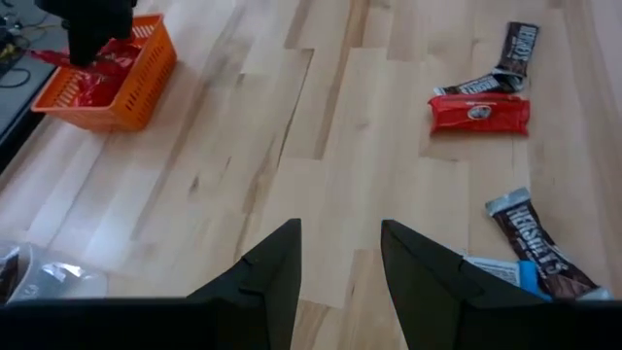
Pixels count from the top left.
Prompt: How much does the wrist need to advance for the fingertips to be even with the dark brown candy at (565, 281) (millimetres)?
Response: 78

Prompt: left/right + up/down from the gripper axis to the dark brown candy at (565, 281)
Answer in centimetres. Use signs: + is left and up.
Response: -15.9, -8.2

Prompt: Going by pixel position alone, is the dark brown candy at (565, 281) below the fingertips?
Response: yes

